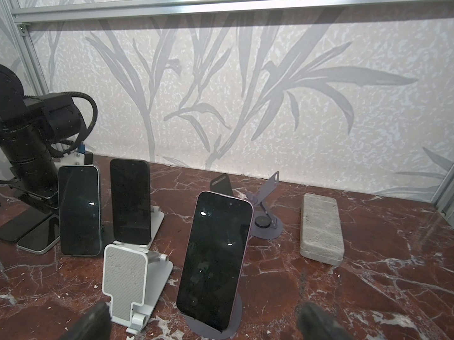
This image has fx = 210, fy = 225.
In the gripper's forward direction, the gap from the tips to the white stand seen at 135,266 measures 14.2 centimeters.
The forward distance from the fingertips along the gripper's axis to the black phone seen at 221,223 is 14.9 centimeters.
To line up with the black phone seen at 221,223, the gripper must shift right.
Lining my fingers up with the white stand seen at 135,266 takes a sideways move of 8.9 centimeters left.
